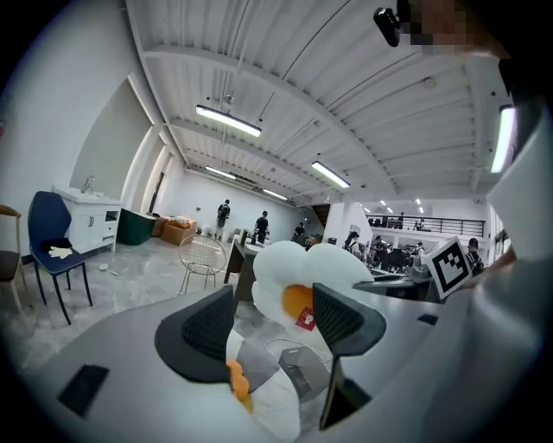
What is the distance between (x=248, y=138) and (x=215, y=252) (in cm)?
299.9

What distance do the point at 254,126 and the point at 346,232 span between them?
3935mm

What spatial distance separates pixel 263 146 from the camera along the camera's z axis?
288.2 centimetres

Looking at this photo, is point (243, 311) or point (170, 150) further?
point (170, 150)

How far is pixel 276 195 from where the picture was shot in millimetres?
5005

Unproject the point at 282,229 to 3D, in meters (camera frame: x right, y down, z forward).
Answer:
(0.455, 0.284, 5.204)

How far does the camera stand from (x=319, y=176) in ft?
11.744

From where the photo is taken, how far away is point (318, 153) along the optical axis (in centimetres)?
257.1

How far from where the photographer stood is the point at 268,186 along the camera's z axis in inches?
192.16

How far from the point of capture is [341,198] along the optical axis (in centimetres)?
408.5

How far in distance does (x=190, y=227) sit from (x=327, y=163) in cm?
386.2

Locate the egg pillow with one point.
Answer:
[289, 259]

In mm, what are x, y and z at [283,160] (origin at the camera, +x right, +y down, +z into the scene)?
(329, -1674, 3307)

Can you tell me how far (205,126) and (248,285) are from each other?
3.402 m

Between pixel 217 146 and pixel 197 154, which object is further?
pixel 197 154

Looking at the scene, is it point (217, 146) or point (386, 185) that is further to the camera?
point (217, 146)

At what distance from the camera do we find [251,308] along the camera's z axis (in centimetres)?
147.9

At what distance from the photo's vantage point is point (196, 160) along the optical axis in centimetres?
419.7
